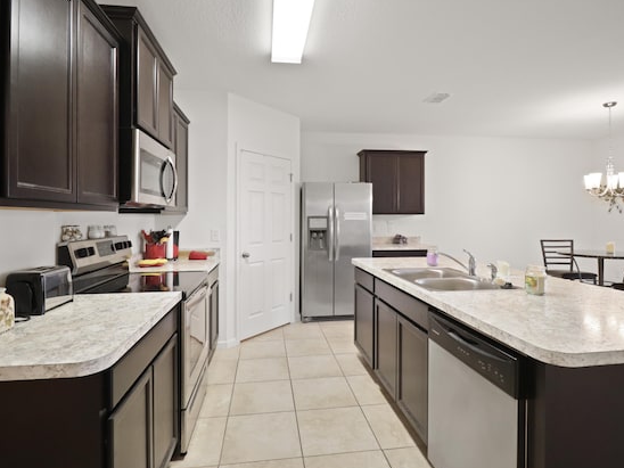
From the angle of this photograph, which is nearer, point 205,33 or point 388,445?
point 388,445

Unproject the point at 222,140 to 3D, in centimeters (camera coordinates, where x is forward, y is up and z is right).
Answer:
(361, 92, -89)

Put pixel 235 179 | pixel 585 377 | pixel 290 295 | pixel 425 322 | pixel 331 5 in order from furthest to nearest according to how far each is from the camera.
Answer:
pixel 290 295 > pixel 235 179 > pixel 331 5 > pixel 425 322 > pixel 585 377

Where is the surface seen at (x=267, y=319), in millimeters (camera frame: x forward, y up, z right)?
(4087, -962, -507)

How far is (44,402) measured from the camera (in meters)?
0.96

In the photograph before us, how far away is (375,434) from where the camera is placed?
83.8 inches

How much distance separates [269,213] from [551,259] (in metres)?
4.57

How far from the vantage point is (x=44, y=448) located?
3.17ft

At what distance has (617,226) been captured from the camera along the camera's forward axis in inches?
222

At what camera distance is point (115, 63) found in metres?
1.88

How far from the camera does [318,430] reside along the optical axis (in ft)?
7.10

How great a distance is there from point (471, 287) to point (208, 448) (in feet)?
5.88

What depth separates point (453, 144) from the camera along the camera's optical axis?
5.71 m

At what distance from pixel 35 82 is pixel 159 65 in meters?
1.31

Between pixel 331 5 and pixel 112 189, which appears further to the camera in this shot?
pixel 331 5

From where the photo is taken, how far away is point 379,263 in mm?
2961

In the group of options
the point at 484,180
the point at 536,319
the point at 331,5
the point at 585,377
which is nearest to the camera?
the point at 585,377

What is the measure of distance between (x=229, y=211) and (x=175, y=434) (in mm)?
2185

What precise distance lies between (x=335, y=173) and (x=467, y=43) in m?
2.81

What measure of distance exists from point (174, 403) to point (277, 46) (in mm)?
2431

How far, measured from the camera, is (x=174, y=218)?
11.7 ft

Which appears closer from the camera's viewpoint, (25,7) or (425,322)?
(25,7)

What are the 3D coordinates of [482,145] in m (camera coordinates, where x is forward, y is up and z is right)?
(5.79, 1.40, 2.69)
